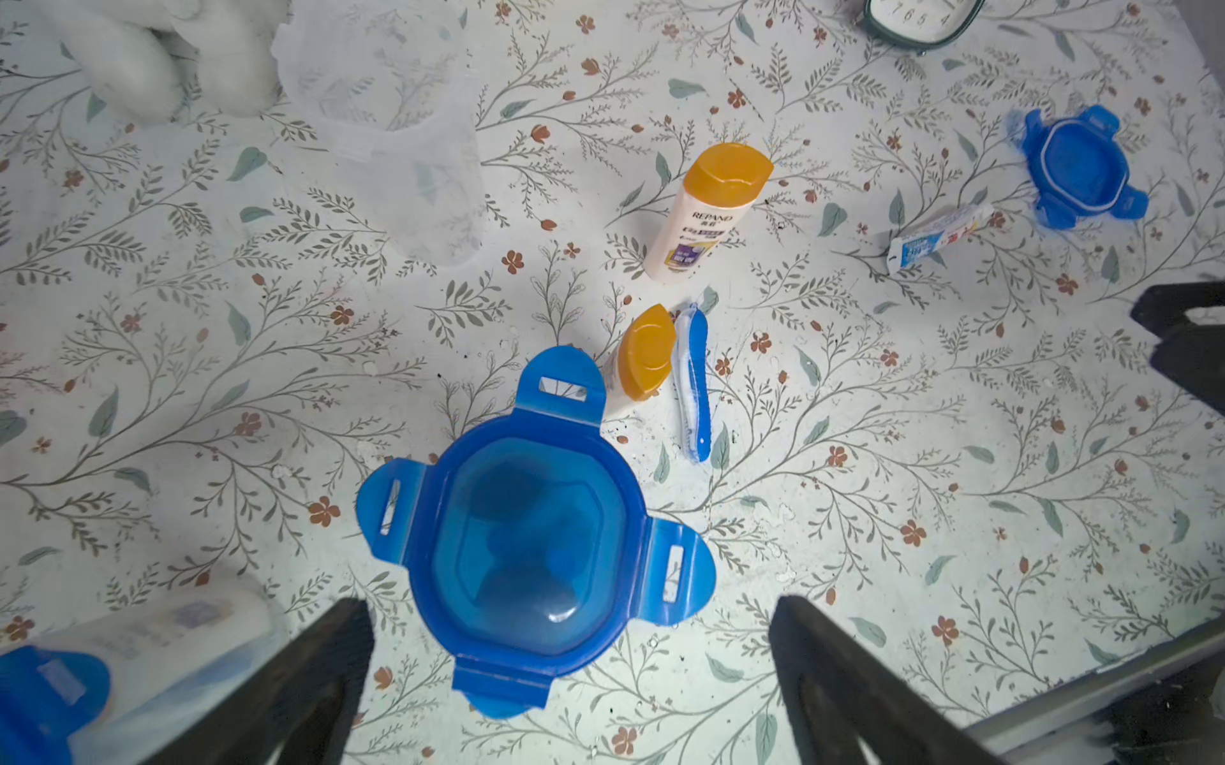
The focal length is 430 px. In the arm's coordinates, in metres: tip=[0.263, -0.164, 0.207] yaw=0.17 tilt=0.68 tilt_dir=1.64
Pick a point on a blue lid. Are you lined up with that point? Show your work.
Blue lid: at (525, 540)
Spot straight below the gripper: (571, 569)
Error right in the image: about -0.016 m
Error up in the image: about 0.010 m
Image right, in the arm's axes = (cos(yaw), sin(yaw)) = (cos(0.17), sin(0.17)) = (0.986, 0.169)
Image up, in the arm's axes = (-sin(yaw), cos(yaw)) = (-0.169, 0.986)
Move = error right * image right + error up * image up = -0.016 * (0.986, 0.169) + 0.010 * (-0.169, 0.986) = (-0.017, 0.007) m
Target = tip + move = (0.263, -0.164) + (-0.017, 0.007) = (0.246, -0.157) m
Distance to move = sqrt((-0.017)^2 + 0.007^2) = 0.018 m
Lined up (within 0.02 m)? 0.018 < 0.02, so yes
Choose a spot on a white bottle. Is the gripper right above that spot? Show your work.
White bottle: at (729, 173)
Spot straight below the gripper: (571, 569)
Error right in the image: about 0.084 m
Error up in the image: about 0.173 m
Image right, in the arm's axes = (cos(yaw), sin(yaw)) = (cos(0.17), sin(0.17)) = (0.986, 0.169)
Image up, in the arm's axes = (-sin(yaw), cos(yaw)) = (-0.169, 0.986)
Move = error right * image right + error up * image up = 0.084 * (0.986, 0.169) + 0.173 * (-0.169, 0.986) = (0.054, 0.185) m
Target = tip + move = (0.263, -0.164) + (0.054, 0.185) = (0.317, 0.021) m
Distance to move = sqrt(0.054^2 + 0.185^2) = 0.193 m
Lined up (within 0.02 m)? 0.193 >= 0.02, so no
